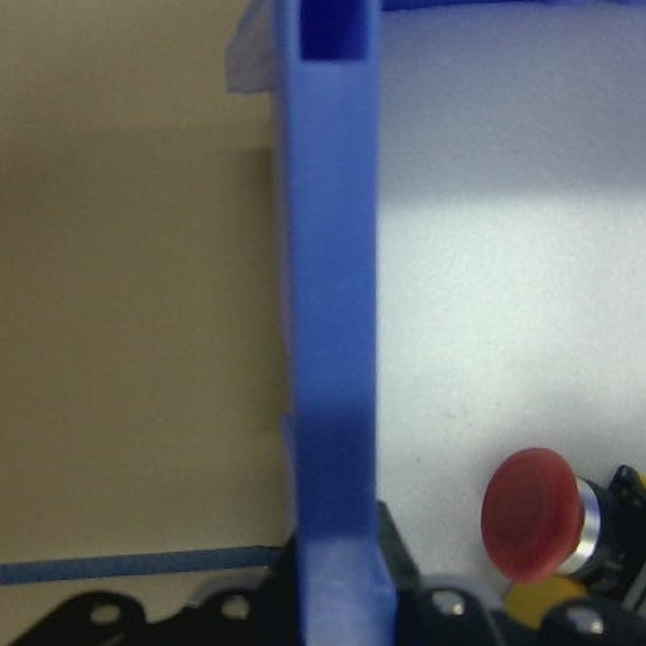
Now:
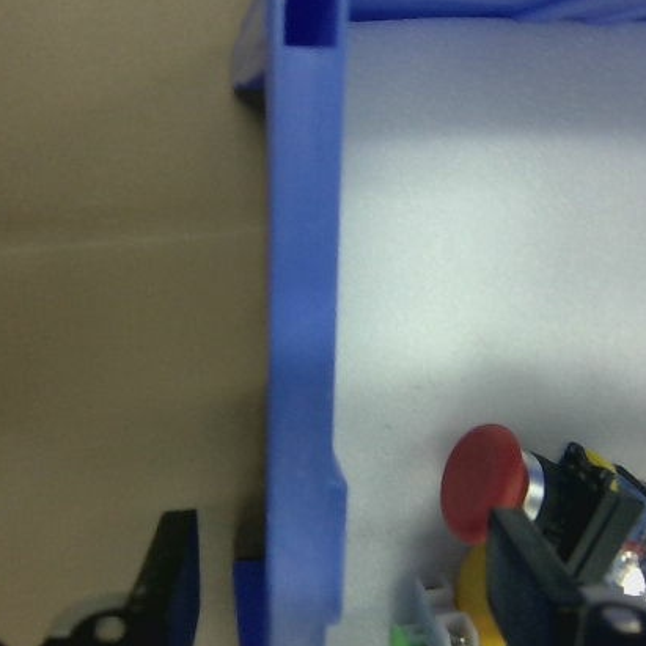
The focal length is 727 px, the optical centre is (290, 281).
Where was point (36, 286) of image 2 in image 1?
[35, 13]
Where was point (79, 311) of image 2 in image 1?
[73, 41]
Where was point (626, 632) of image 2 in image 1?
on the gripper
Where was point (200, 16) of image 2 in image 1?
out of view
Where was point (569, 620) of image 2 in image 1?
on the gripper
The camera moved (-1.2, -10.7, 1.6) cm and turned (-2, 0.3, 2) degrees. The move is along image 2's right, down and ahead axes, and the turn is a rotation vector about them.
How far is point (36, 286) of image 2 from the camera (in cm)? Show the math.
Same point in image 1: (35, 13)
Lens distortion: small
Corrected for the turn = (35, 13) rotated by (2, -0.3, -2) degrees = (17, -7)
Disparity in y = -7 - 286 = -293 px
Pixels from centre = -7 - 281 = -288 px
Depth = (focal length × move down - pixels from centre × move ahead) / disparity = (727 × (-10.7) - (-288) × 1.6) / (-293) = (-7778.9 - (-460.8)) / (-293) = -7318.1 / (-293) = 25.0 cm
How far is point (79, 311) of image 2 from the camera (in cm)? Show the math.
Same point in image 1: (73, 41)
Lens distortion: small
Corrected for the turn = (73, 41) rotated by (2, -0.3, -2) degrees = (57, 20)
Disparity in y = 20 - 311 = -291 px
Pixels from centre = 20 - 281 = -261 px
Depth = (focal length × move down - pixels from centre × move ahead) / disparity = (727 × (-10.7) - (-261) × 1.6) / (-291) = (-7778.9 - (-417.6)) / (-291) = -7361.3 / (-291) = 25.3 cm
